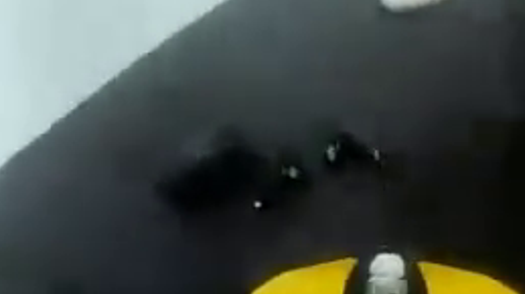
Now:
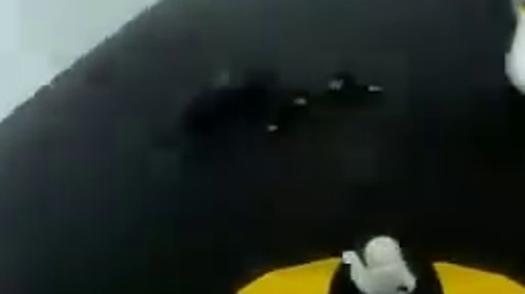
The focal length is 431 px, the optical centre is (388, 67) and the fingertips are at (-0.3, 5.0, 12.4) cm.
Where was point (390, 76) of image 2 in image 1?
[401, 129]
